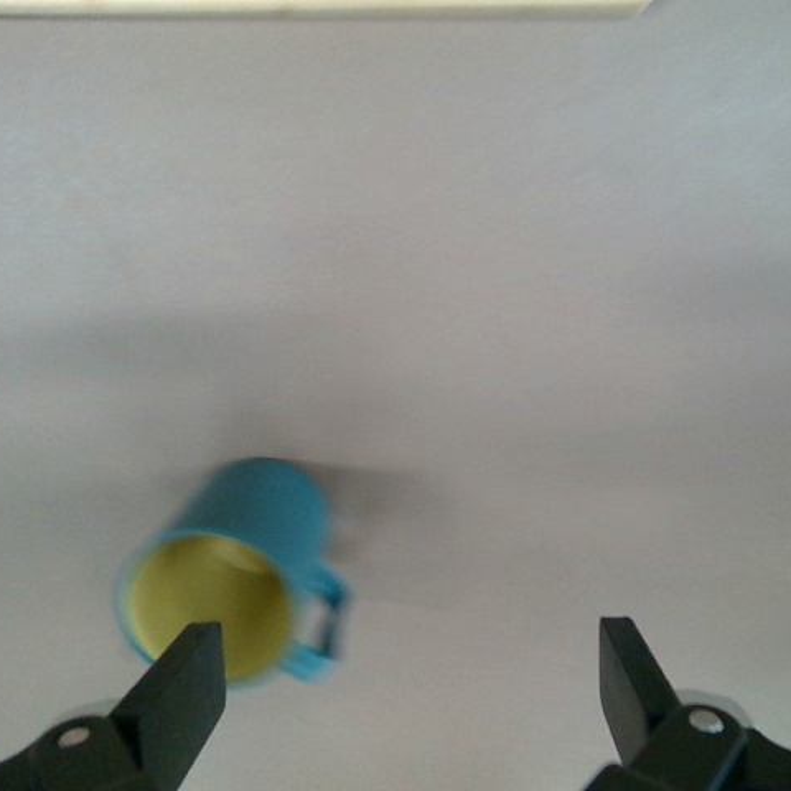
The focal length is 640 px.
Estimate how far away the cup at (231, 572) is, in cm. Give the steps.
True size ≈ 10.9 cm
Edge pixels: (229, 464), (234, 681)
Size in the image = √((234 - 229)² + (681 - 464)²) = 217 px
Distance = focal length × true size / size in the image = 640 × 10.9 / 217 = 32.1 cm
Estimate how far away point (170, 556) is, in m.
0.305
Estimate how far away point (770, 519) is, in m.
0.376
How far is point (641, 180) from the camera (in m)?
0.324
